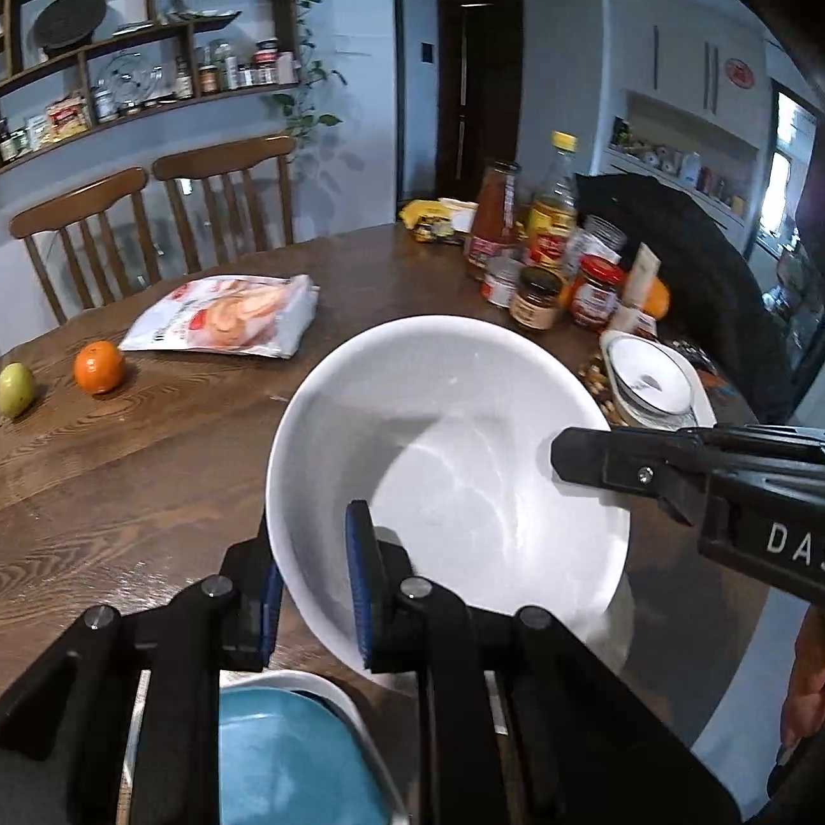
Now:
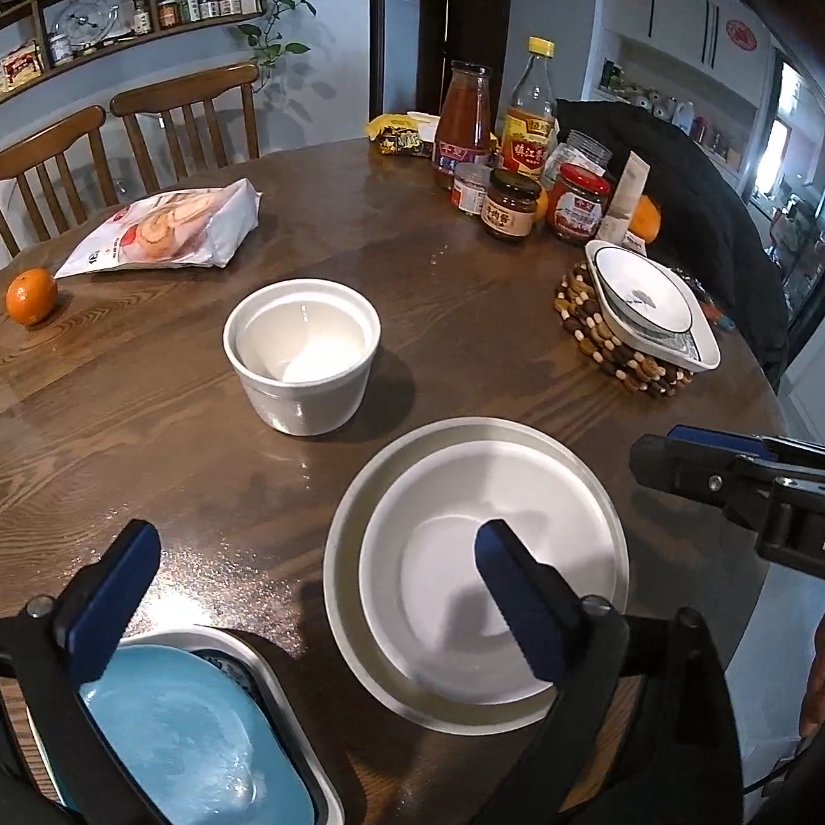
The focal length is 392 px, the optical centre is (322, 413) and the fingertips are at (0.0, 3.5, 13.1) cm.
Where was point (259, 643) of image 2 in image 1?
[342, 689]
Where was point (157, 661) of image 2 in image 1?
[262, 702]
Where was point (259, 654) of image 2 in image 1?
[347, 697]
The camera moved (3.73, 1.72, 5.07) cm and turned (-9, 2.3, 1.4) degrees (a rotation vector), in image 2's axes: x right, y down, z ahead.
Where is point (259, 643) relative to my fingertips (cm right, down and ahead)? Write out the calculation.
In image 1: (342, 689)
Lens distortion: too large to triangulate
Estimated depth ≈ 17.3 cm
Right of the camera ≈ -3.2 cm
Down from the camera ≈ 11.8 cm
Offset = (right, down, depth) - fingertips = (-3.2, 11.8, 17.3) - (0.0, 3.5, 13.1) = (-3.2, 8.3, 4.2) cm
Is that point where the fingertips would close? no
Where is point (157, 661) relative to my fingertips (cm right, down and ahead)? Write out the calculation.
In image 1: (262, 702)
Lens distortion: too large to triangulate
Estimated depth ≈ 13.9 cm
Right of the camera ≈ -7.5 cm
Down from the camera ≈ 11.2 cm
Offset = (right, down, depth) - fingertips = (-7.5, 11.2, 13.9) - (0.0, 3.5, 13.1) = (-7.5, 7.7, 0.8) cm
Is that point where the fingertips would close? no
